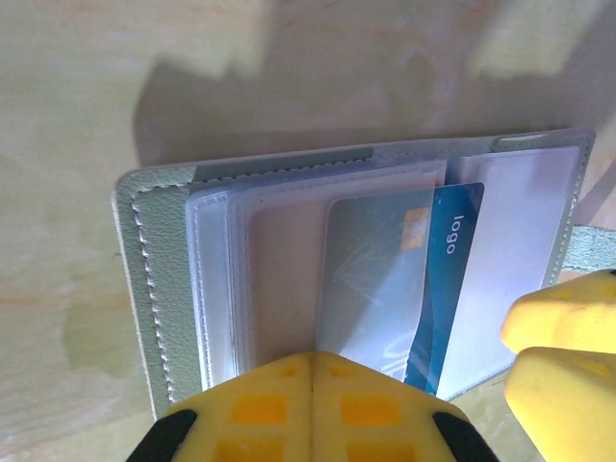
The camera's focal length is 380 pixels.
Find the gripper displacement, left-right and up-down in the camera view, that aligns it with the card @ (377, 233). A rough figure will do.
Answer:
Right: 1 inch, up: 1 inch
